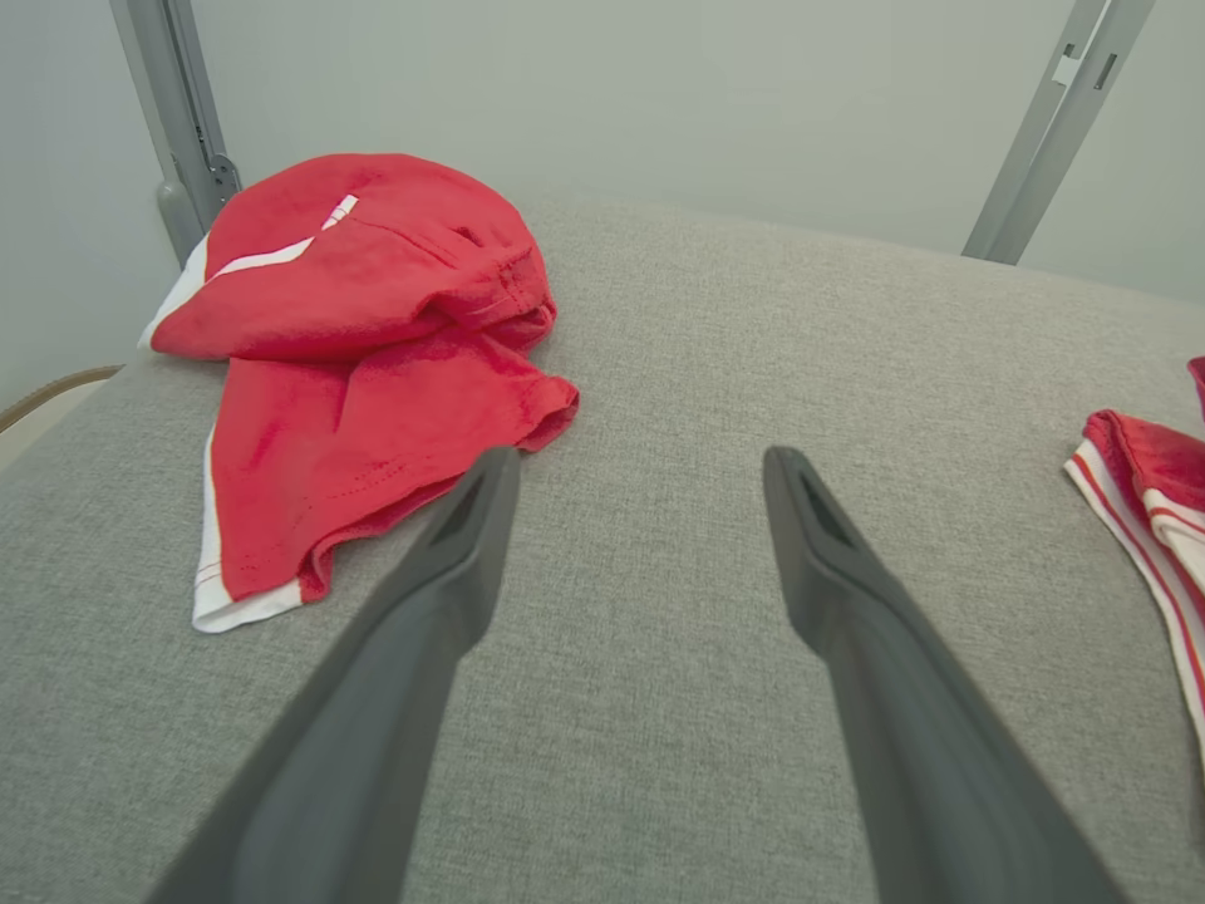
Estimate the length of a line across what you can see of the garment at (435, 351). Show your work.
Actual size: about 13.7 cm
Edges: (221, 407), (553, 321)
Size in the image = sqrt((553 - 221)^2 + (407 - 321)^2) = 343 px
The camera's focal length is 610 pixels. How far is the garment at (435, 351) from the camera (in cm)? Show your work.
Distance = focal length * actual size / size in the image = 610 * 13.7 / 343 = 24.4 cm
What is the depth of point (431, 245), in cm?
26.9
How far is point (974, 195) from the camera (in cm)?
71.6
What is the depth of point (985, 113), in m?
0.661
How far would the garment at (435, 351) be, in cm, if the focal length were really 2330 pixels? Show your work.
Distance = focal length * actual size / size in the image = 2330 * 13.7 / 343 = 93.1 cm
